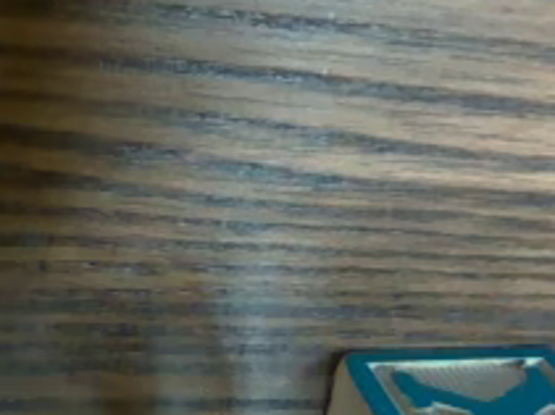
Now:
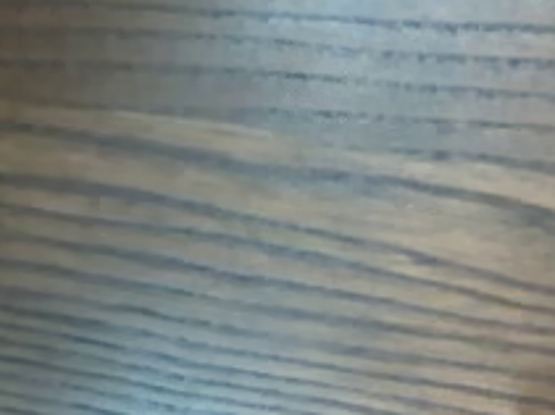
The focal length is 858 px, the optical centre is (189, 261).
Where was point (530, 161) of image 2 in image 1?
out of view
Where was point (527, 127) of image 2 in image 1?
out of view
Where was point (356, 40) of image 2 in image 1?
out of view
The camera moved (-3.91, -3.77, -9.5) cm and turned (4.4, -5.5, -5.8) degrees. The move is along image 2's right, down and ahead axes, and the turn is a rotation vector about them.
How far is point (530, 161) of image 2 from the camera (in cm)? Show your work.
In image 1: out of view, so can't triangulate
Depth ~ 16.5 cm
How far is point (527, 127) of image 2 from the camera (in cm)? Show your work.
In image 1: out of view, so can't triangulate
Depth ~ 16.3 cm
